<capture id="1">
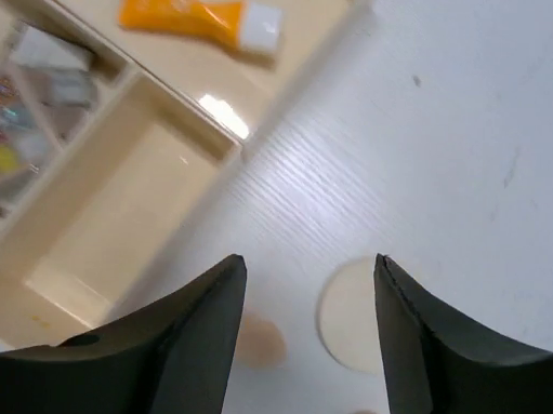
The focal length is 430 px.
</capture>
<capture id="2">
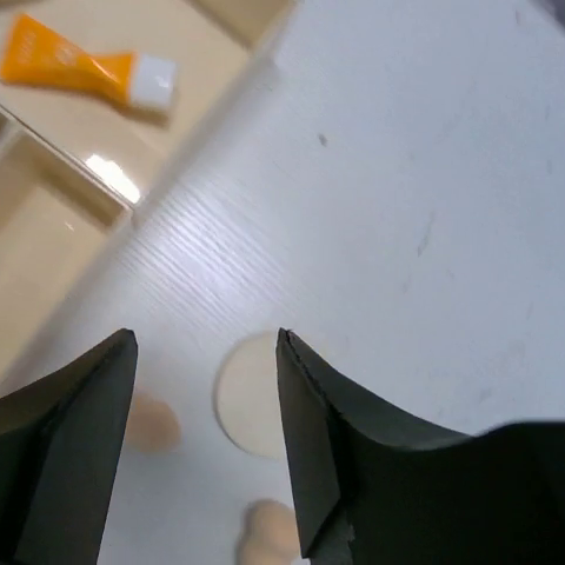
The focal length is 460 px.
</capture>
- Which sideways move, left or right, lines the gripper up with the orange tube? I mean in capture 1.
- left
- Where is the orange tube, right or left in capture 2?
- left
